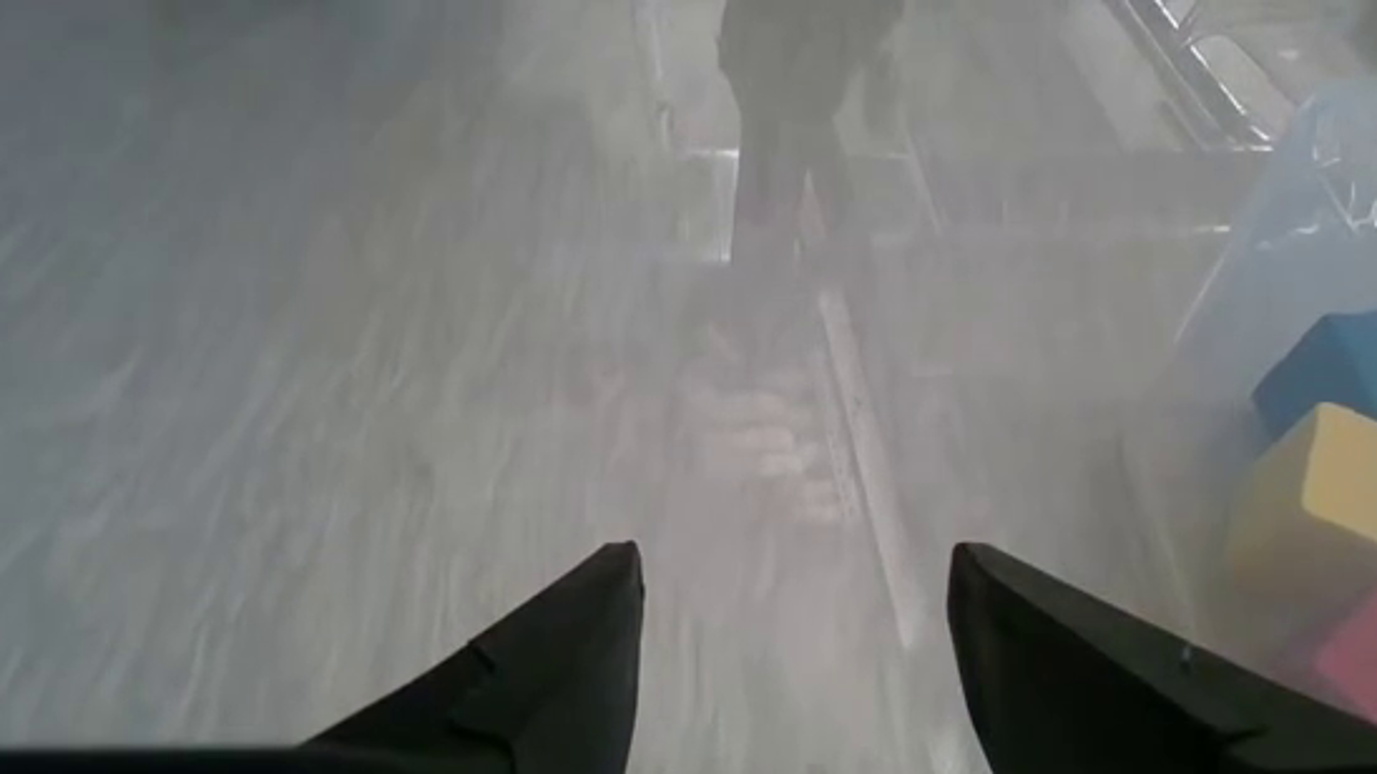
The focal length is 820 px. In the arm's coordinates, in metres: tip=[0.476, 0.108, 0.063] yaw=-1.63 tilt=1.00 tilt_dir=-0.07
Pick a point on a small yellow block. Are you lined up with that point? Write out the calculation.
Small yellow block: pixel (1360, 511)
Where the gripper would land, going straight down: (759, 736)
Offset right in the picture ~ 0.109 m
Offset up in the picture ~ 0.032 m
Picture right, in the arm's axes = (cos(yaw), sin(yaw)) = (cos(-1.63), sin(-1.63)) = (-0.059, -0.998)
Picture up, in the arm's axes = (-sin(yaw), cos(yaw)) = (0.998, -0.059)
Move = offset right * picture right + offset up * picture up = 0.109 * (-0.059, -0.998) + 0.032 * (0.998, -0.059) = (0.026, -0.111) m
Target = tip + move = (0.476, 0.108) + (0.026, -0.111) = (0.502, -0.003) m
Length of the move = sqrt(0.026**2 + (-0.111)**2) = 0.114 m
Lined up (within 0.02 m)? 0.114 >= 0.02, so no
